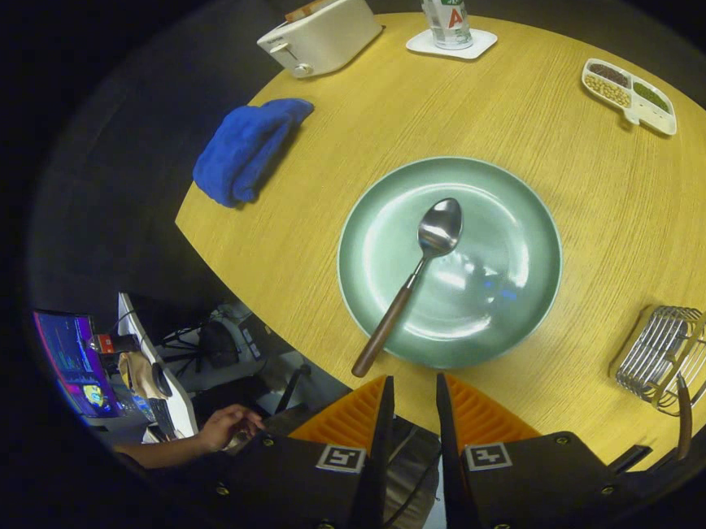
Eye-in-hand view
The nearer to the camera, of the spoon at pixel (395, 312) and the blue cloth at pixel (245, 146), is the spoon.
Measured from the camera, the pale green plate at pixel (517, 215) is twenty centimetres away.
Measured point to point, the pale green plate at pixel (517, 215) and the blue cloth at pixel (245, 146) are thirty-three centimetres apart.
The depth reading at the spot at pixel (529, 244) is twenty centimetres.
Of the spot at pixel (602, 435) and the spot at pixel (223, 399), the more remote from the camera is the spot at pixel (223, 399).
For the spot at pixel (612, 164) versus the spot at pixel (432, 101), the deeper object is the spot at pixel (432, 101).
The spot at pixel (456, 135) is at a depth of twenty-five centimetres.
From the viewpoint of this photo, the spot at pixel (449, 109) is twenty-five centimetres away.
